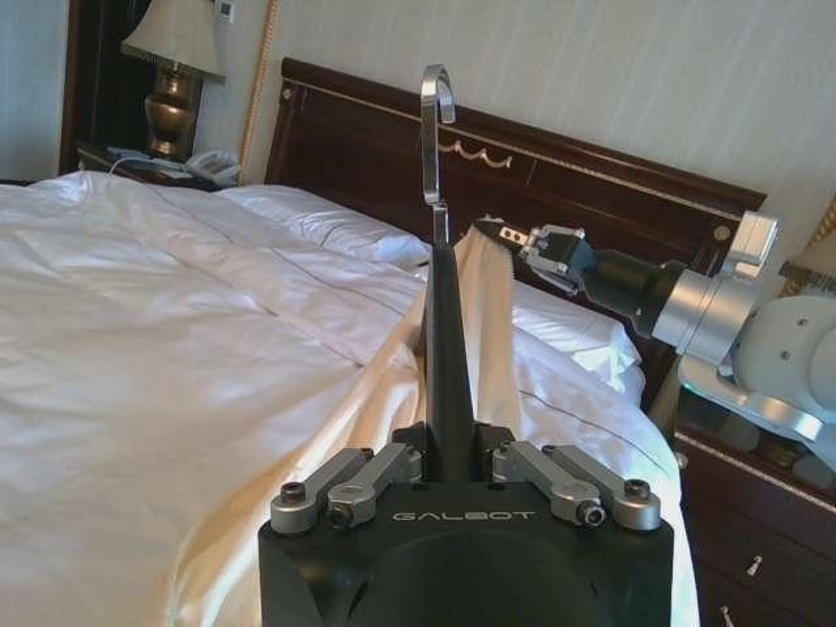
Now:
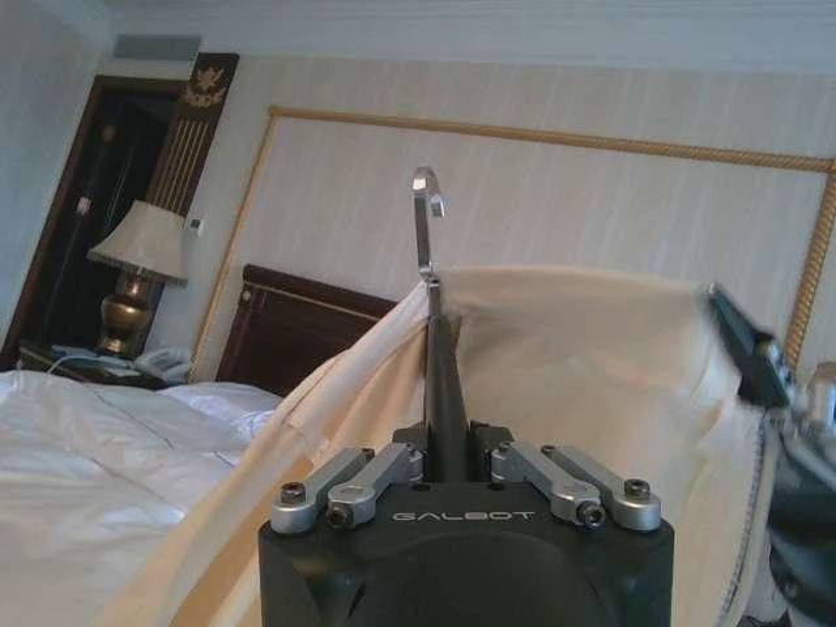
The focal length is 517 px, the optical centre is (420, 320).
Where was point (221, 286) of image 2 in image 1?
[260, 83]
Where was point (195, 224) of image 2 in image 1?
[225, 9]
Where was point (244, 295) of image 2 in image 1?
[285, 93]
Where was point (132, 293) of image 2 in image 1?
[172, 91]
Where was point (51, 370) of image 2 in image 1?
[112, 171]
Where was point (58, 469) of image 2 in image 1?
[140, 259]
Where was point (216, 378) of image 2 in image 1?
[265, 180]
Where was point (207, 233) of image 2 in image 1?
[239, 21]
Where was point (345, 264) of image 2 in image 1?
[388, 57]
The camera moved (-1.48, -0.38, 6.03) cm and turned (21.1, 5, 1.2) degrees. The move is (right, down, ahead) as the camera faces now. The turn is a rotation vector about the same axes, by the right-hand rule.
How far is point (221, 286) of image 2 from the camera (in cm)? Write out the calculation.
Match in image 1: (260, 83)
Lens distortion: small
Corrected for the turn = (260, 83) rotated by (-21.1, -5, -1.2) degrees = (223, 288)
Disparity in x = 223 - 221 = 2 px, too small to triangulate
Estimated depth ≈ 253.0 cm
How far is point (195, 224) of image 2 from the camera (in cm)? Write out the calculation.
Match in image 1: (225, 9)
Lens distortion: small
Corrected for the turn = (225, 9) rotated by (-21.1, -5, -1.2) degrees = (197, 227)
Disparity in y = 227 - 224 = 3 px, too small to triangulate
Estimated depth ≈ 268.7 cm
